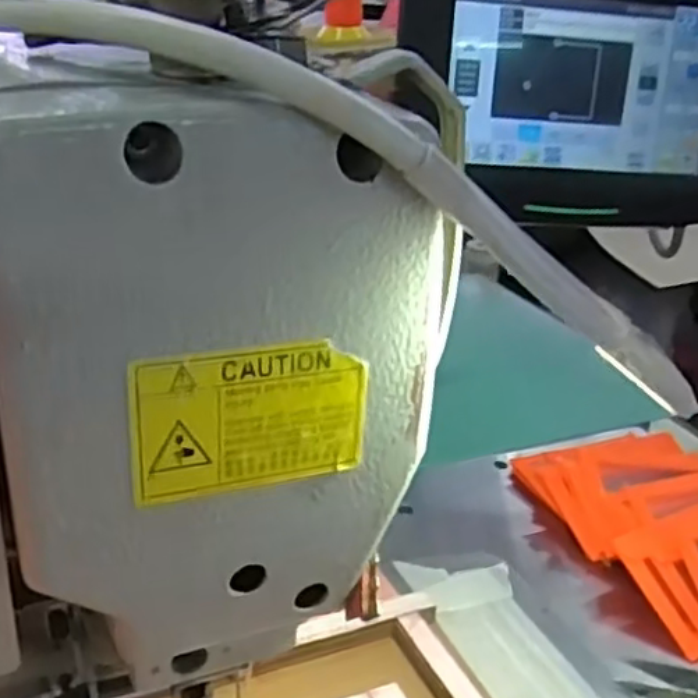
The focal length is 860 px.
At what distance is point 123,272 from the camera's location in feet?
0.620

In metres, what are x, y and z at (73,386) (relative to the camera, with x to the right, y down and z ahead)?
(-0.061, 0.009, 0.191)

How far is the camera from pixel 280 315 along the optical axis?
0.208 m

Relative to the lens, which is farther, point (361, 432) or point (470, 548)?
point (470, 548)

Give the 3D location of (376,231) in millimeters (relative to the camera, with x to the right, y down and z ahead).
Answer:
(7, -28, 213)

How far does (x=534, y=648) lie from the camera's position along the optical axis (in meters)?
0.399

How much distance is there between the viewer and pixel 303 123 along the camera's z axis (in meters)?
0.199

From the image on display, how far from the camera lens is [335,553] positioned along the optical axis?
24.6cm

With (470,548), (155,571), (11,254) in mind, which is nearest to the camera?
(11,254)

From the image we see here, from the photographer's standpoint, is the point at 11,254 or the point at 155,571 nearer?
the point at 11,254

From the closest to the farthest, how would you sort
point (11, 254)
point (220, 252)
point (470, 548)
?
point (11, 254)
point (220, 252)
point (470, 548)

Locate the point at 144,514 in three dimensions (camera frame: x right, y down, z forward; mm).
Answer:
(-51, 41, 210)

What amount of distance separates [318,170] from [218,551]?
0.336 feet

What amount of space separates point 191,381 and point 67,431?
30mm

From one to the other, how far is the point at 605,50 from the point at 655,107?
0.044 m

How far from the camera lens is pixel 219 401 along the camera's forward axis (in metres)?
0.207

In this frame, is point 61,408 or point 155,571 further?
point 155,571

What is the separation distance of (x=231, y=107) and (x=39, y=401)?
77 millimetres

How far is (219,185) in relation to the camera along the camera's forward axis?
0.194 m

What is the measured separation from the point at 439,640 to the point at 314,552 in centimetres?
17.3

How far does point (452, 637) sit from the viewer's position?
40.2 centimetres

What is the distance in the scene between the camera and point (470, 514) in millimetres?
771

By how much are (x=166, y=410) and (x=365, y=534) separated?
77mm
